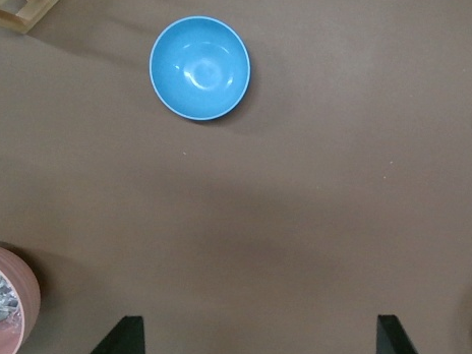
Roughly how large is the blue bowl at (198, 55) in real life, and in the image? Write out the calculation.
Physical size: about 13.5 cm
Edges: (199, 16), (199, 119)
Size in the image = 119 - 16 = 103 px
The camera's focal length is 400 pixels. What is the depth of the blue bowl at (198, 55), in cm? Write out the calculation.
Distance = focal length * physical size / size in the image = 400 * 13.5 / 103 = 52.4 cm
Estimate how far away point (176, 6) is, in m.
0.552
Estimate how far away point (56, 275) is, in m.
0.623
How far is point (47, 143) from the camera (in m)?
0.588
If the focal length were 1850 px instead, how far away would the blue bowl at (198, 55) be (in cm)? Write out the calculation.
Distance = focal length * physical size / size in the image = 1850 * 13.5 / 103 = 242.5 cm
